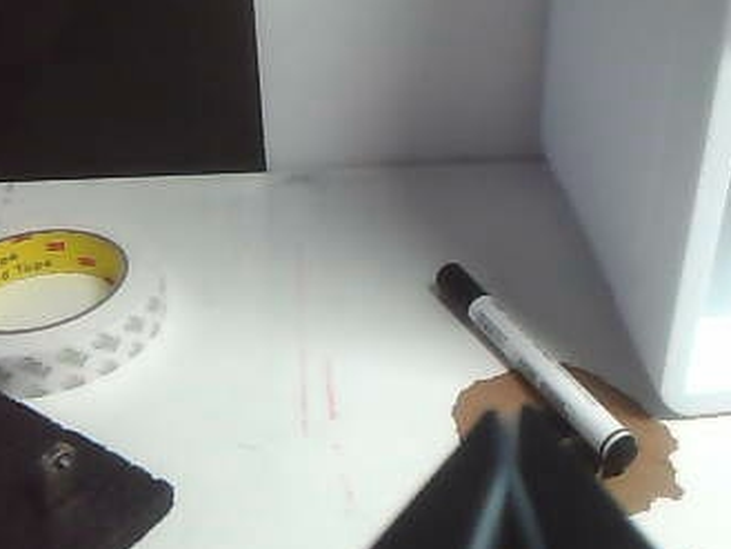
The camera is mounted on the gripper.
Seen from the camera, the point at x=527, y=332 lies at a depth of 49.5 cm.
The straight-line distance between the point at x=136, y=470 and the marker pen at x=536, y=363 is 17.4 cm.
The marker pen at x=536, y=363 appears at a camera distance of 46.0 cm.
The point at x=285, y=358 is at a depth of 48.9 cm.
